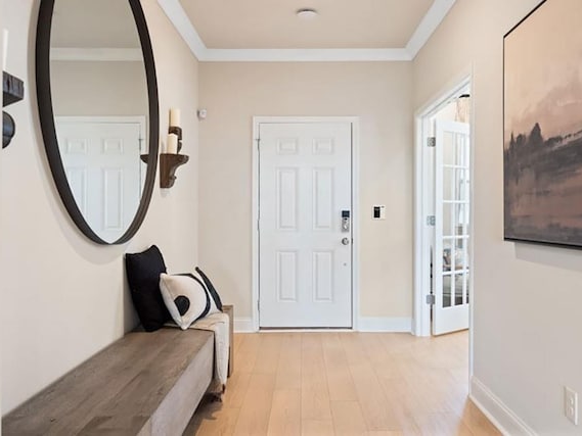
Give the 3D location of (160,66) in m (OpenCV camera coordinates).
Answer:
(-0.85, -0.98, 2.96)

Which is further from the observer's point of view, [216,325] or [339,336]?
[339,336]

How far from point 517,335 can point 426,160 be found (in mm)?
2101

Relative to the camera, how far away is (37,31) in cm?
159

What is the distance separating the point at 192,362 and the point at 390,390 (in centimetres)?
137

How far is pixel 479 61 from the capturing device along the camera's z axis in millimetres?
2494

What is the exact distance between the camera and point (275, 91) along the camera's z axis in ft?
13.4

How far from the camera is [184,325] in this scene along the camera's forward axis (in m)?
2.37

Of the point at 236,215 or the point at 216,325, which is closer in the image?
the point at 216,325

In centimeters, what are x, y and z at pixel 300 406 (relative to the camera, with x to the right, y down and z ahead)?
(5, 105, 252)

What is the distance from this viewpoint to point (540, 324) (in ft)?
6.18

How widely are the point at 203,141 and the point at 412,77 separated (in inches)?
77.3

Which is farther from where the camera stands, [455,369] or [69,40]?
[455,369]

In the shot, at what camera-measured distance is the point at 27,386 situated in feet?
4.99

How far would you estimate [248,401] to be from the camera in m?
2.59

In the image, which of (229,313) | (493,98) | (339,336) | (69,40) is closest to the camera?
(69,40)

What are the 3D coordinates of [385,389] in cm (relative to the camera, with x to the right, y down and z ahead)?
(58, 105, 275)

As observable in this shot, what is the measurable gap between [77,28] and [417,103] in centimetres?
282

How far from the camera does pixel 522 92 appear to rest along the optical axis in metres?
1.96

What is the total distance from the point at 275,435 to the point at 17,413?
1184mm

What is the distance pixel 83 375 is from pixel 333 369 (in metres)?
1.80

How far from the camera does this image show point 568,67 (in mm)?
1620

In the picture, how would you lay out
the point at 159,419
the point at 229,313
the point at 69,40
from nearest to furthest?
the point at 159,419 → the point at 69,40 → the point at 229,313
